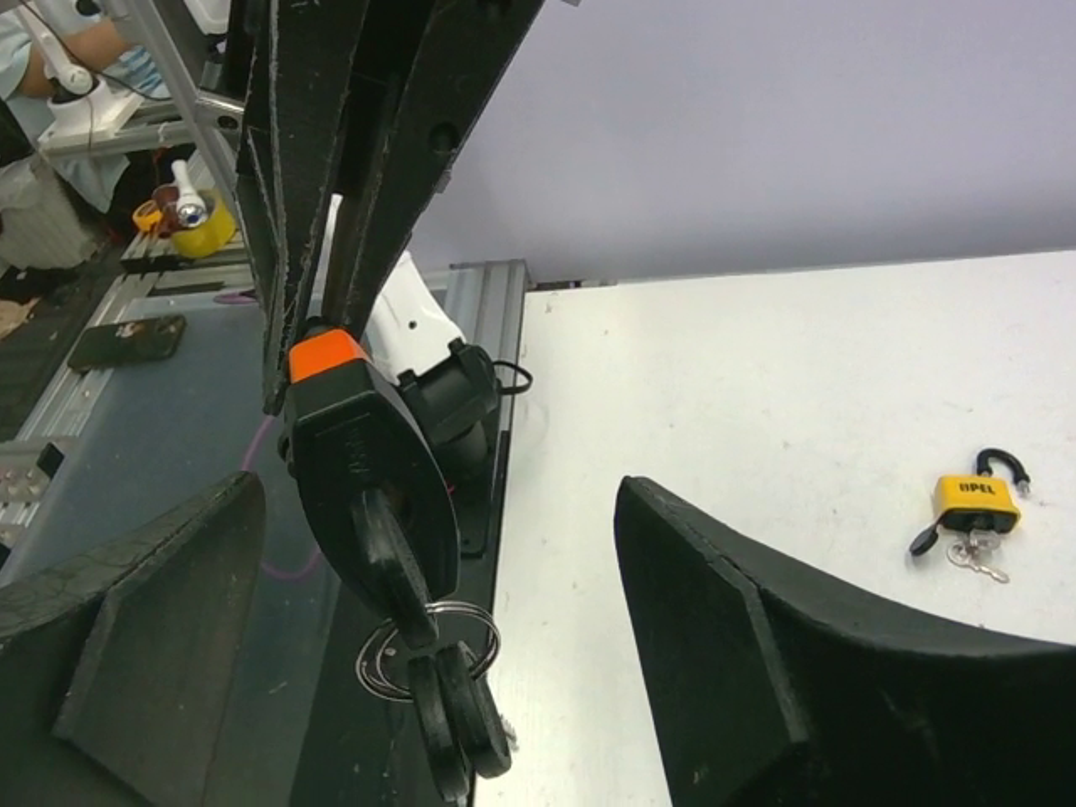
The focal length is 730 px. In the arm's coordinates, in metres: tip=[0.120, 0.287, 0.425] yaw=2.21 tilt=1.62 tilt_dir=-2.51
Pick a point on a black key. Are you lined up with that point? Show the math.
Black key: at (469, 701)
Where the gripper would land, going straight down: (437, 491)
Offset right in the picture: about 0.007 m
Offset up in the picture: about -0.045 m
Picture right, in the arm's axes = (cos(yaw), sin(yaw)) = (cos(2.21), sin(2.21)) = (-0.597, 0.803)
Picture up, in the arm's axes = (-sin(yaw), cos(yaw)) = (-0.803, -0.597)
Move = offset right * picture right + offset up * picture up = 0.007 * (-0.597, 0.803) + (-0.045) * (-0.803, -0.597) = (0.032, 0.032) m
Goal = tip + move = (0.120, 0.287) + (0.032, 0.032) = (0.152, 0.319) m
Length of the move = sqrt(0.032^2 + 0.032^2) = 0.045 m
Lined up (within 0.02 m)? 0.045 >= 0.02, so no
